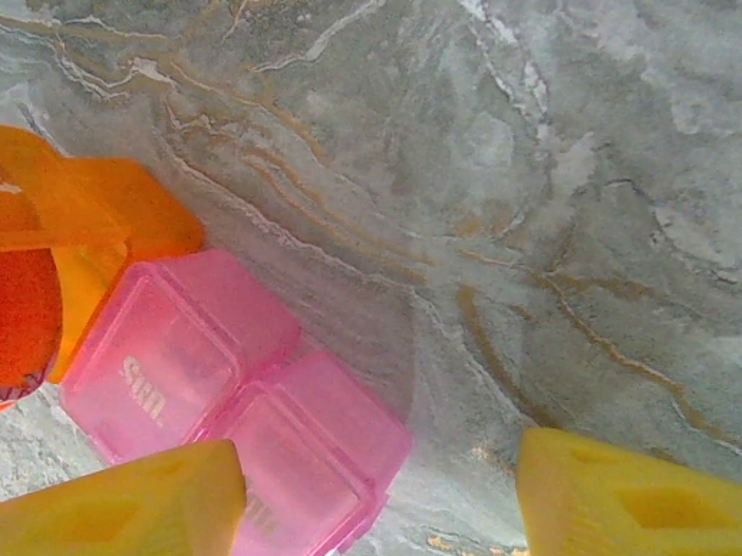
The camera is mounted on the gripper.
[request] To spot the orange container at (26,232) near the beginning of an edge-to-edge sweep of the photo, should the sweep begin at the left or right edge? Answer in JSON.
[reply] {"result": "left"}
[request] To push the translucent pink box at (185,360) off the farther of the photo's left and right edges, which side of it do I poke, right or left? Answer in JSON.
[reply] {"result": "left"}
